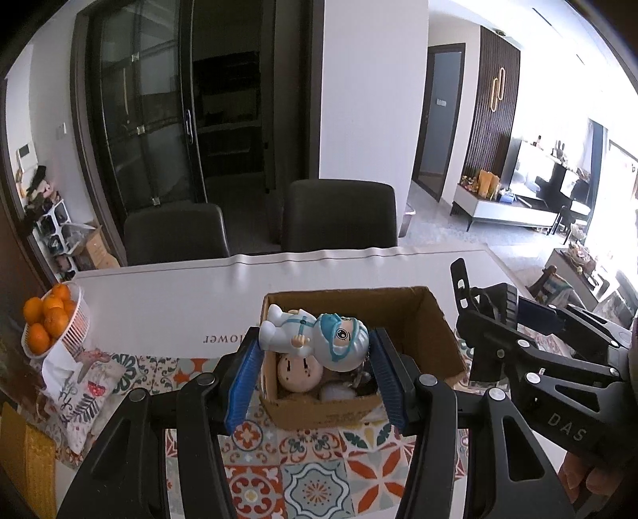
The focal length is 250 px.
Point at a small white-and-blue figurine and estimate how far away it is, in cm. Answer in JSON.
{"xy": [335, 339], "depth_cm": 10.5}
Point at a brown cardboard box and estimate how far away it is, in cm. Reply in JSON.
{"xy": [410, 316], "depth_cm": 38.1}
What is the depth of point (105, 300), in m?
0.486
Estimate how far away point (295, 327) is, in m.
0.109
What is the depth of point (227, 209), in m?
2.405
